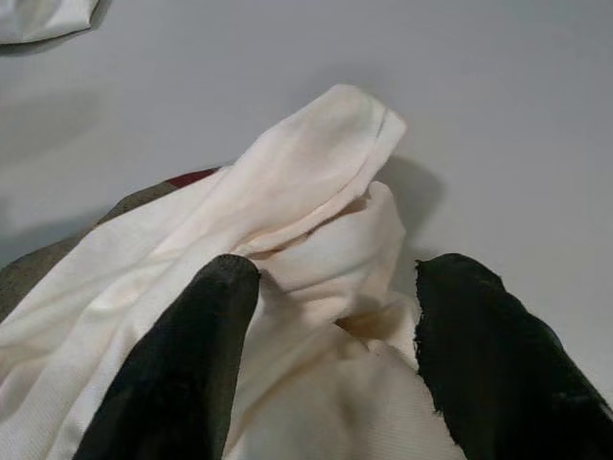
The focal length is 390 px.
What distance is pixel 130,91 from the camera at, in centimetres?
roughly 28.1 centimetres

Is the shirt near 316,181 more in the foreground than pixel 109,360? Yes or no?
no

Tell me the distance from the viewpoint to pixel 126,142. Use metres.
roughly 0.254 metres

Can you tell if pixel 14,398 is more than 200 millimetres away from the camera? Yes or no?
no

